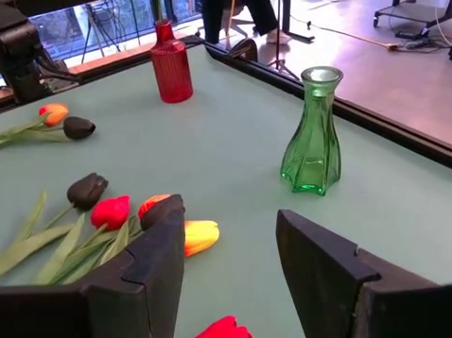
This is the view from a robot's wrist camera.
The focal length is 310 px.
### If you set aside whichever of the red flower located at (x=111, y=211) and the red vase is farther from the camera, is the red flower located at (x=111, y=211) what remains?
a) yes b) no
a)

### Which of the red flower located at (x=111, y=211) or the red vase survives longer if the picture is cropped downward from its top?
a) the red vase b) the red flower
b)

